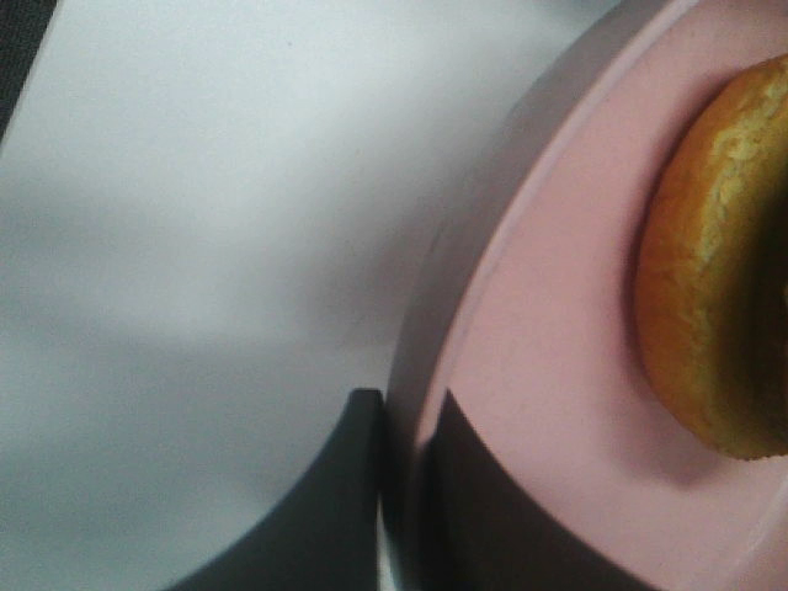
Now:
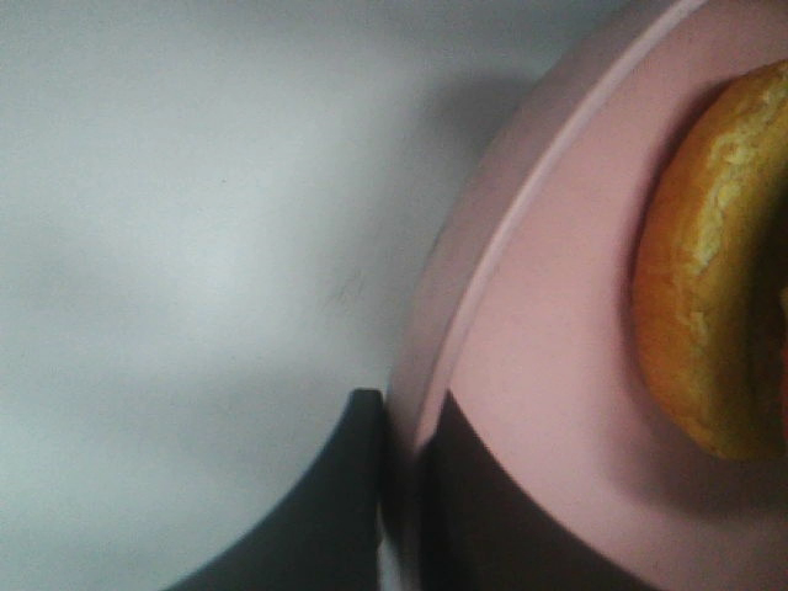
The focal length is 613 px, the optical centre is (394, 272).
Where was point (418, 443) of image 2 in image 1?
on the gripper
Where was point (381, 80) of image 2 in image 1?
out of view
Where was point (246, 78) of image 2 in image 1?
out of view
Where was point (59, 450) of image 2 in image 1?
hidden
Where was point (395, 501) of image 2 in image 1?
on the gripper
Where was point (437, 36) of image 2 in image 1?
out of view
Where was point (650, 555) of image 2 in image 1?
out of view
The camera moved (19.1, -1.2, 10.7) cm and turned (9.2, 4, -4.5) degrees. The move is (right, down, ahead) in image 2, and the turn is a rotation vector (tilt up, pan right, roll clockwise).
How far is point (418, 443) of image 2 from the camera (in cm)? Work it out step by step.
Same point in image 1: it moves with the camera, so can't triangulate
Depth by eye ≈ 9.7 cm
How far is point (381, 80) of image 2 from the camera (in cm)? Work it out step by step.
Same point in image 1: out of view, so can't triangulate
Depth by eye ≈ 20.1 cm
